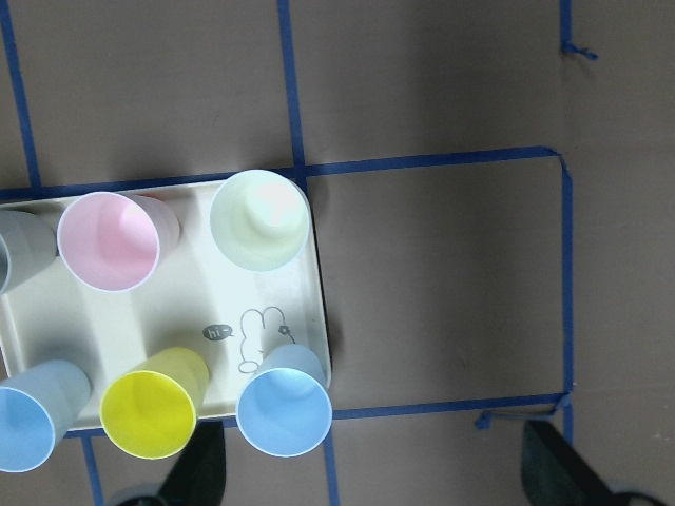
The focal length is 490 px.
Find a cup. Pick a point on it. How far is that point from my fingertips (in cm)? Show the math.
Where the fingertips would meet: at (378, 430), depth ≈ 16.0 cm
Cup: at (43, 400), depth ≈ 39.5 cm
Forward = object depth - fingertip depth = 39.5 - 16.0 = 23.5 cm
Right of the fingertips ≈ -25.3 cm
Down from the fingertips ≈ 6.0 cm
Distance = √(forward² + right² + down²) = √(23.5² + (-25.3)² + 6.0²) = 35.0 cm
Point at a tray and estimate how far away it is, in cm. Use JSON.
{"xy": [209, 306], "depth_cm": 46.2}
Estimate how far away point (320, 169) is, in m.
0.440
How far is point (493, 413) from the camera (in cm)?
48.3
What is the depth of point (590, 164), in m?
0.439
